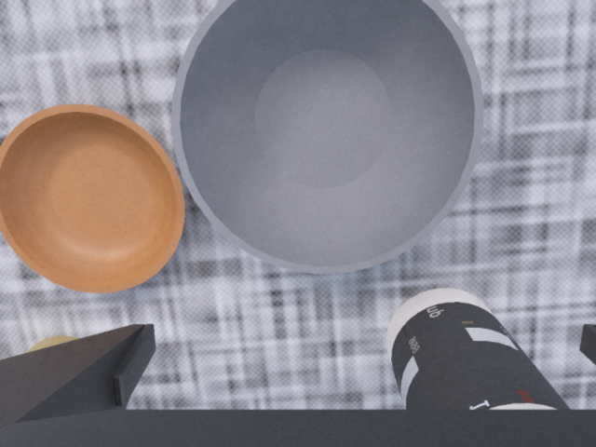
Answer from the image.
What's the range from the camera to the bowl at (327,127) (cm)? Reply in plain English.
The distance between the lens and the bowl at (327,127) is 20.1 centimeters.

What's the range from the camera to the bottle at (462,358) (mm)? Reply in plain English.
From the viewpoint of this photo, the bottle at (462,358) is 170 millimeters away.

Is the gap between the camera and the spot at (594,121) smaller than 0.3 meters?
Yes.

